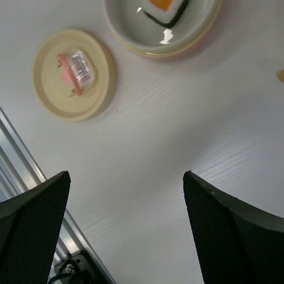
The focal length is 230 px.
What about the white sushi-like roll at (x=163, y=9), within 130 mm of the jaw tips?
no
